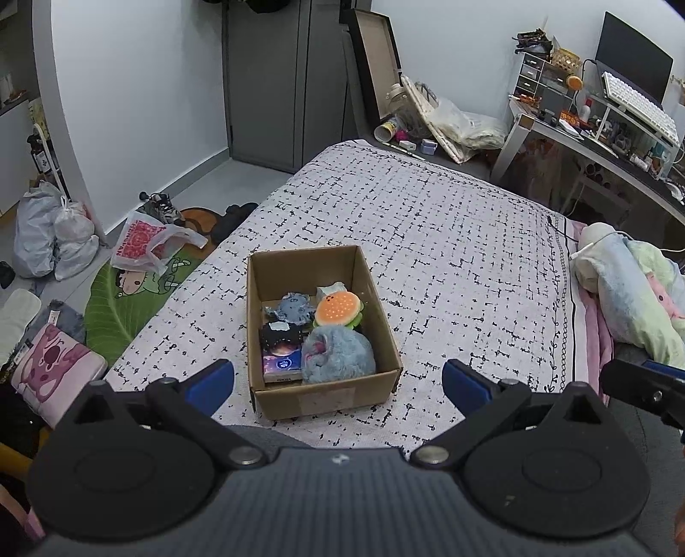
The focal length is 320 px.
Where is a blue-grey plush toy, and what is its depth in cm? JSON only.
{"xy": [336, 352], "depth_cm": 32.4}
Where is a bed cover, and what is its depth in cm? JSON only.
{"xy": [476, 283], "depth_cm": 51.0}
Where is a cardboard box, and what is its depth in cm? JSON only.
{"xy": [274, 273], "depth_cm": 43.4}
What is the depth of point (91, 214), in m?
1.01
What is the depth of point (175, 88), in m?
1.10
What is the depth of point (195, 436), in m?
0.07
